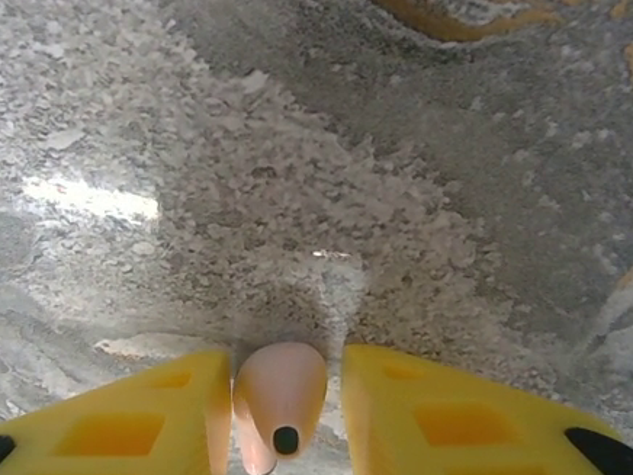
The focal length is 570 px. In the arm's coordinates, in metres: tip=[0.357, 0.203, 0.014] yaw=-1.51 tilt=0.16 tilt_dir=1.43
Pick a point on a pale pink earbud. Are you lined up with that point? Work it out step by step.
Pale pink earbud: pixel (280, 385)
Spot straight below the gripper: (287, 372)
Gap right in the image ≈ 0.000 m
Gap up in the image ≈ 0.004 m
Image right, in the arm's axes = (cos(yaw), sin(yaw)) = (cos(-1.51), sin(-1.51)) = (0.061, -0.998)
Image up, in the arm's axes = (-sin(yaw), cos(yaw)) = (0.998, 0.061)
Move = gap right · image right + gap up · image up = 0.000 · (0.061, -0.998) + 0.004 · (0.998, 0.061) = (0.004, 0.000) m
New position = tip + move = (0.357, 0.203) + (0.004, 0.000) = (0.361, 0.203) m
Distance to move = √(0.004² + 0.000²) = 0.004 m
Lined up (within 0.02 m)? 0.004 < 0.02, so yes
